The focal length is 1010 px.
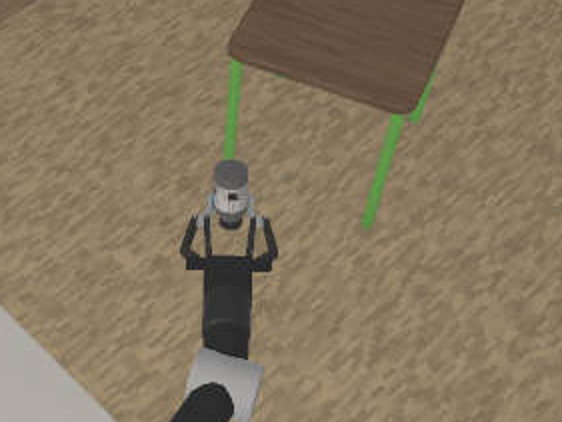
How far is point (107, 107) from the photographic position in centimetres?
277.1

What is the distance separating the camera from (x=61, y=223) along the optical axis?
8.314 feet

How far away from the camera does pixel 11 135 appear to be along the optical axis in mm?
2684

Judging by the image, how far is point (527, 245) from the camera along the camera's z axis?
8.630ft
